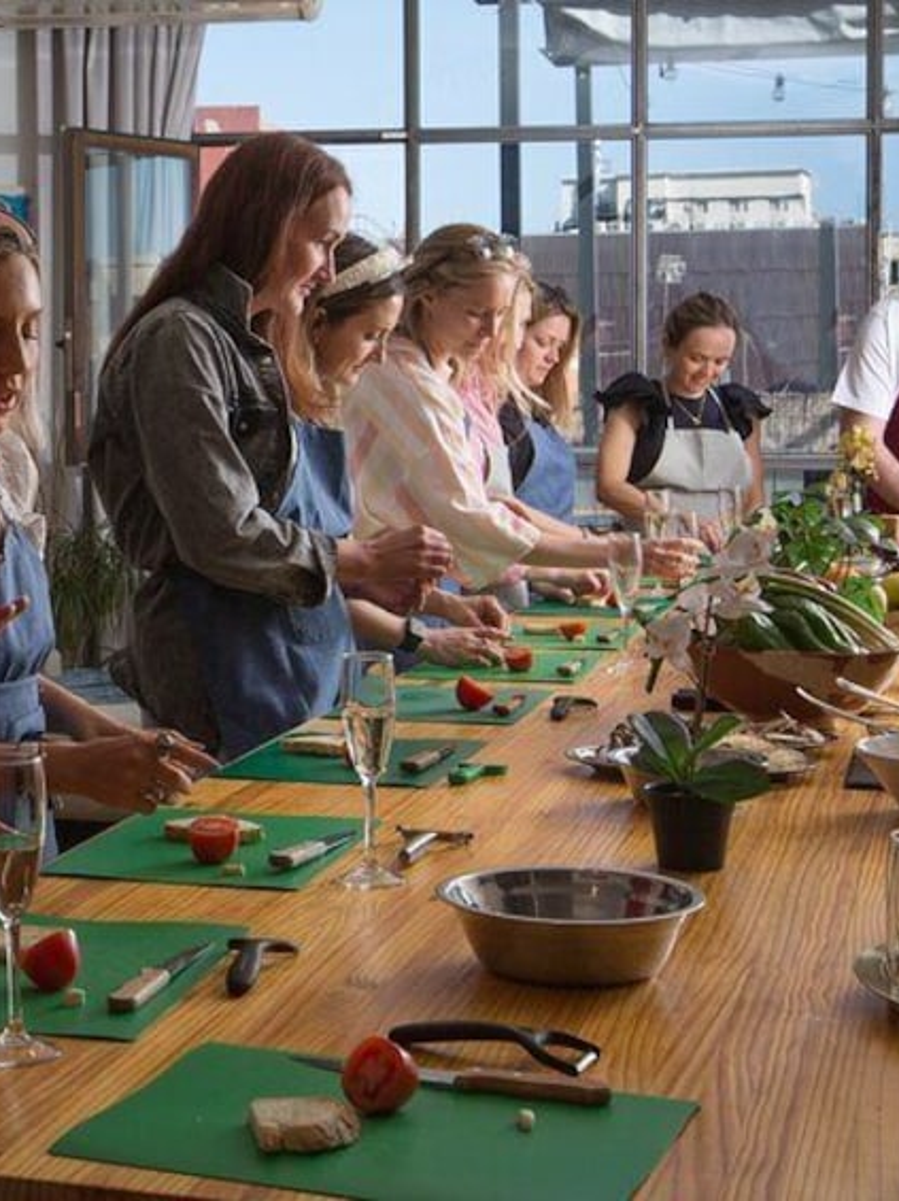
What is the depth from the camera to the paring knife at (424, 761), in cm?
276.1
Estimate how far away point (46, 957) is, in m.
1.756
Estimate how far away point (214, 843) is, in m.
2.221
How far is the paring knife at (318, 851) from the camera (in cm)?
222.5
